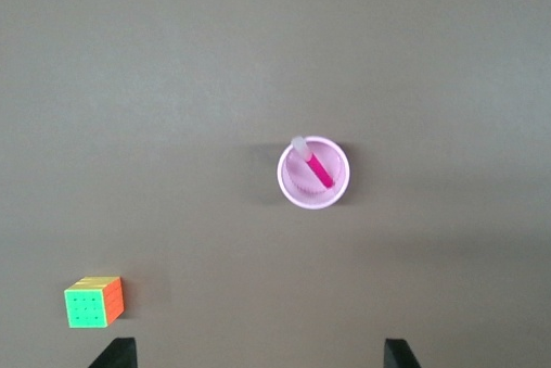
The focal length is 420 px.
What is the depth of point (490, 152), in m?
0.599
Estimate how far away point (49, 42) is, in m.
0.617
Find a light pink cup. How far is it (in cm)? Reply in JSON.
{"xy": [299, 185], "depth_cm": 62.0}
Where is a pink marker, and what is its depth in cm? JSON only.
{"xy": [299, 144], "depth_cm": 50.7}
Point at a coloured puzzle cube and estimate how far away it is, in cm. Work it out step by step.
Pixel: (94, 299)
Edge pixels: (93, 277), (93, 327)
Size in the image = 327 - 277 = 50 px
Physical size: about 7.7 cm
Depth = focal length * physical size / size in the image = 420 * 7.7 / 50 = 64.7 cm
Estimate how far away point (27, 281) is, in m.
0.687
